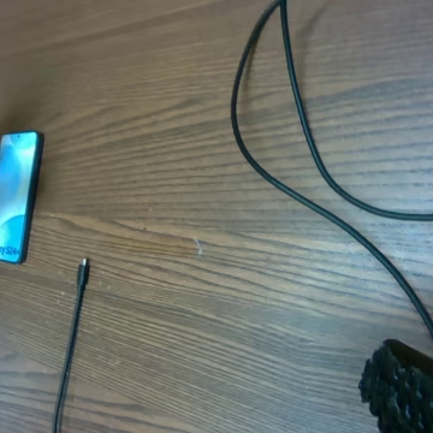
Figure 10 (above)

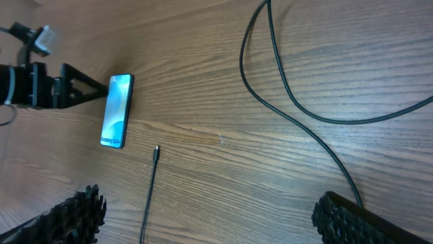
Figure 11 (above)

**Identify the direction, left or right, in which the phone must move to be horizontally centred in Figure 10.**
right

